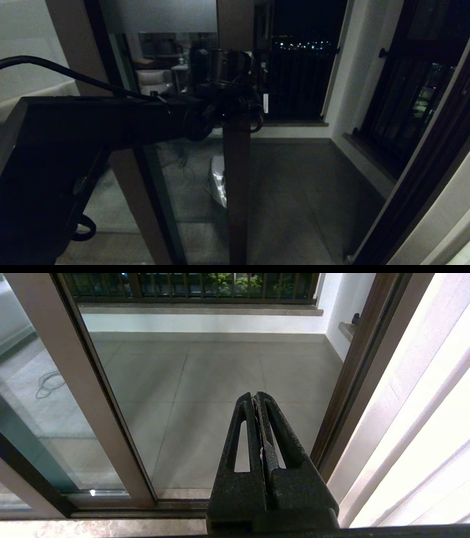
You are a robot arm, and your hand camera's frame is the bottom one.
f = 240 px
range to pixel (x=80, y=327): 53cm
